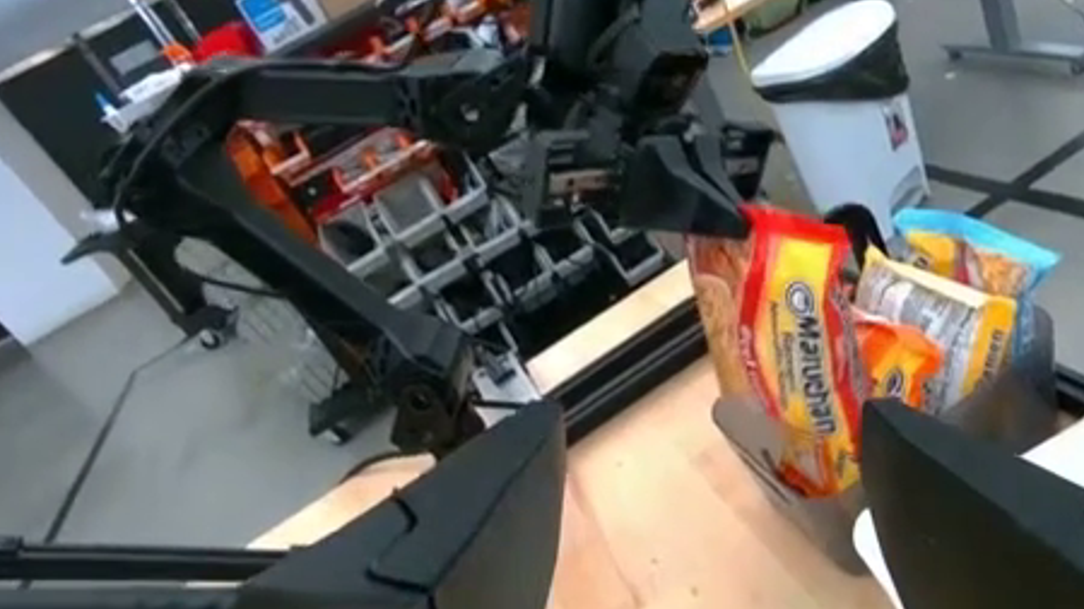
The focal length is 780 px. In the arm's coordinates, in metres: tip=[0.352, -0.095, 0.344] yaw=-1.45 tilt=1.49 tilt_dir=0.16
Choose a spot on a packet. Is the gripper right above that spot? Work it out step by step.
Packet: pixel (800, 350)
Where the gripper would land: below the picture
Error right in the picture: about 0.006 m
Error up in the picture: about 0.289 m
Picture right, in the arm's axes = (cos(yaw), sin(yaw)) = (cos(-1.45), sin(-1.45)) = (0.121, -0.993)
Picture up, in the arm's axes = (-sin(yaw), cos(yaw)) = (0.993, 0.121)
Move = error right * picture right + error up * picture up = 0.006 * (0.121, -0.993) + 0.289 * (0.993, 0.121) = (0.288, 0.029) m
New position = tip + move = (0.352, -0.095) + (0.288, 0.029) = (0.640, -0.066) m
Length of the move = sqrt(0.288^2 + 0.029^2) = 0.289 m
Lined up (within 0.02 m)? 0.289 >= 0.02, so no
